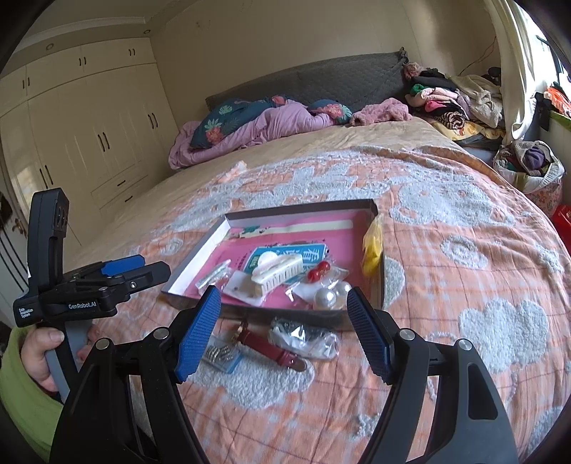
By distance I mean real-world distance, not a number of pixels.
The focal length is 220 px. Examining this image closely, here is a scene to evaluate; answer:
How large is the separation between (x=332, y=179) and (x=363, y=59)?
1.772 meters

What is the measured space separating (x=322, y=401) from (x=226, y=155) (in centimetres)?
165.6

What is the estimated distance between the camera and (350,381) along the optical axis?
0.544 ft

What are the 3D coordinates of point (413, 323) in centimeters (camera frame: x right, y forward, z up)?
(13.5, 18.6, -9.3)

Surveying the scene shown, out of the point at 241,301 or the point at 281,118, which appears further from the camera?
the point at 281,118

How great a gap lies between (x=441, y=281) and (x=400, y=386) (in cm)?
22.1

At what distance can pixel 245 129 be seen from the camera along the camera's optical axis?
1462 millimetres

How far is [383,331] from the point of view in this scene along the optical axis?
0.258 feet

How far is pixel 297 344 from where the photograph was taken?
0.197 m

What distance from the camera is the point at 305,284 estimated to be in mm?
268

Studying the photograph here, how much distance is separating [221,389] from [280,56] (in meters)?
2.530

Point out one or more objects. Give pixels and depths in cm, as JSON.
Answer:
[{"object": "red-strapped watch", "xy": [273, 348], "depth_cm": 19.7}]

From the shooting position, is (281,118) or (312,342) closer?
(312,342)

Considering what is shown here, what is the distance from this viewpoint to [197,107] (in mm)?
2283

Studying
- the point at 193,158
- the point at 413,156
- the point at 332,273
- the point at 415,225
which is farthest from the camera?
the point at 193,158

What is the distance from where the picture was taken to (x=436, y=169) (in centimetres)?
47.1

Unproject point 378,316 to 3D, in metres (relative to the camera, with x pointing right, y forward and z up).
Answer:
(0.043, 0.089, -0.037)

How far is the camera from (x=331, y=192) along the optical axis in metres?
0.502
